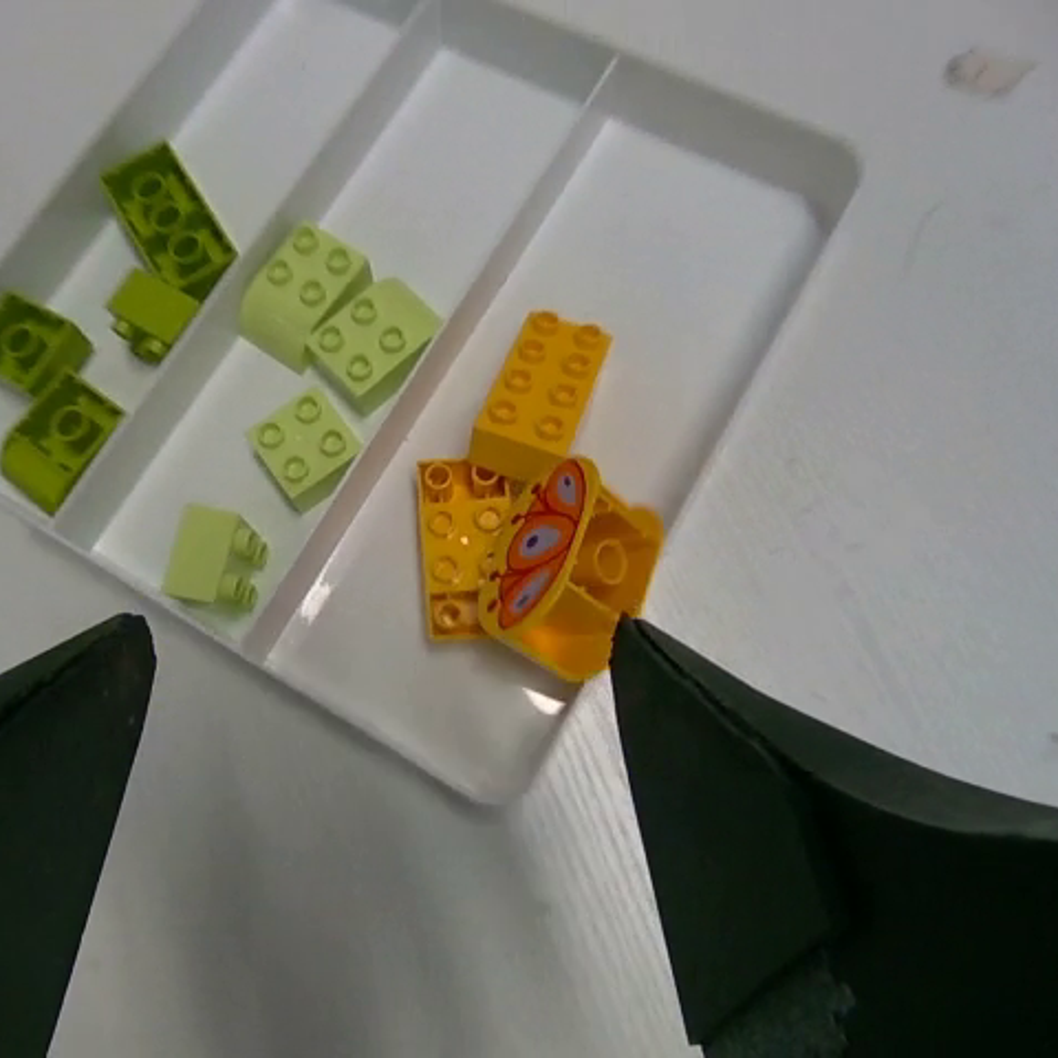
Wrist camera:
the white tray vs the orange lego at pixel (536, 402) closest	the orange lego
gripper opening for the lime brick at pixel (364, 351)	4.5 cm
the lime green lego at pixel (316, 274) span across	3.2 cm
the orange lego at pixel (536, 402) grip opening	3.1 cm
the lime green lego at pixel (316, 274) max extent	4.9 cm
